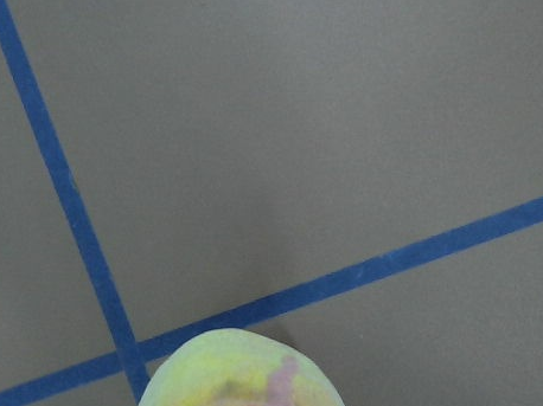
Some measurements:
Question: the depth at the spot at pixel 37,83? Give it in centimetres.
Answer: 25 cm.

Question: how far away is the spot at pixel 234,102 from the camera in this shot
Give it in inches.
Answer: 10 in.

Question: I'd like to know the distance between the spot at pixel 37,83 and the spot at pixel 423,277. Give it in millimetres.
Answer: 198 mm.

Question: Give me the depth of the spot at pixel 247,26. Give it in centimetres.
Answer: 25 cm.

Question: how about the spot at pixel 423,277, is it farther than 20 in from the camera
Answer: No.

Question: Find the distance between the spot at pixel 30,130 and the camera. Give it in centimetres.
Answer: 25 cm.

